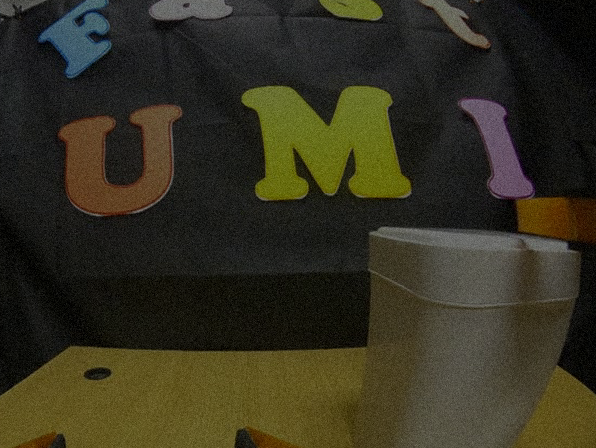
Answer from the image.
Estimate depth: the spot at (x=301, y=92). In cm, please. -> 71.8
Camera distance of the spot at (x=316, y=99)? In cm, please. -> 72.2
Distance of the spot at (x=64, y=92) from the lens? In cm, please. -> 62.5
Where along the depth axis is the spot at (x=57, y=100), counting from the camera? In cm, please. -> 62.1
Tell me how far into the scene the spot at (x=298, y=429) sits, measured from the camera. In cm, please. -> 37.0
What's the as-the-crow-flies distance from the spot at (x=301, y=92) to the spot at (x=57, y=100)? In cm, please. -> 54.4
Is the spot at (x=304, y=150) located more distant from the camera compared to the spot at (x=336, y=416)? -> Yes.
